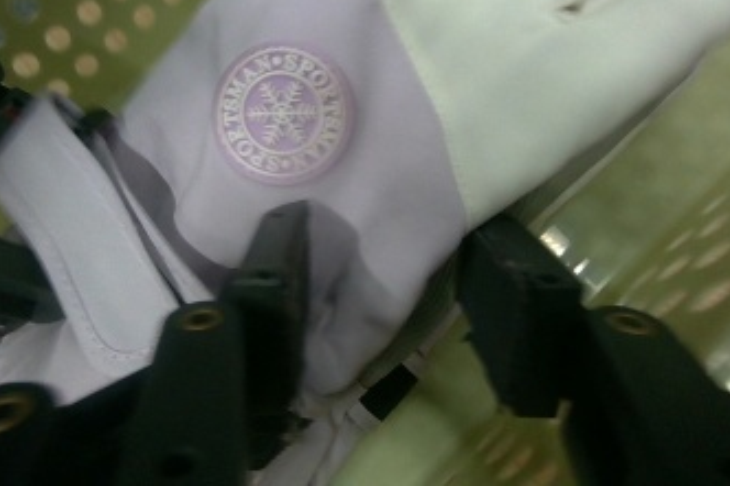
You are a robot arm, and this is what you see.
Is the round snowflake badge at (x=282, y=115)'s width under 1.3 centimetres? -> No
